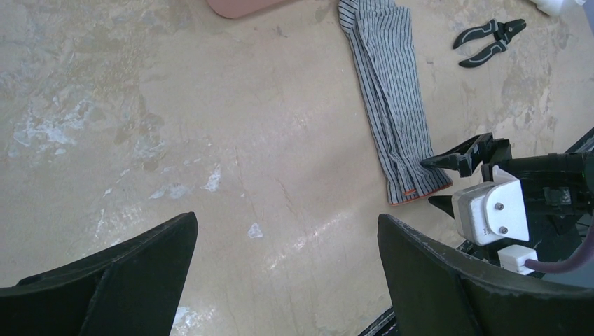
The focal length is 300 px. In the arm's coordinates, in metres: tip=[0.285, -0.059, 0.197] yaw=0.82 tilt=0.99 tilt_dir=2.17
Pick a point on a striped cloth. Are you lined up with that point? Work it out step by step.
Striped cloth: pixel (374, 20)
Where the gripper would land if lowered straight down: (235, 210)
Offset right in the picture ≈ 0.163 m
Offset up in the picture ≈ 0.241 m
Picture right, in the arm's axes = (cos(yaw), sin(yaw)) = (cos(0.82), sin(0.82)) = (0.682, 0.731)
Picture up, in the arm's axes = (-sin(yaw), cos(yaw)) = (-0.731, 0.682)
Move = offset right × picture right + offset up × picture up = 0.163 × (0.682, 0.731) + 0.241 × (-0.731, 0.682) = (-0.065, 0.284) m
Goal = tip + move = (0.285, -0.059) + (-0.065, 0.284) = (0.220, 0.225) m
Distance to move = √((-0.065)² + 0.284²) = 0.291 m
Lined up (within 0.02 m)? 0.291 ≥ 0.02, so no
